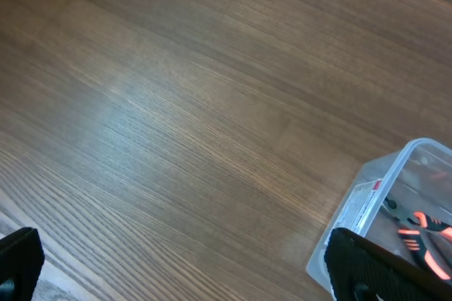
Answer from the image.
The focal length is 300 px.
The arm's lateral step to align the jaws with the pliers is 28.3 cm to the right.
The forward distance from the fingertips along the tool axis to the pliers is 20.9 cm.
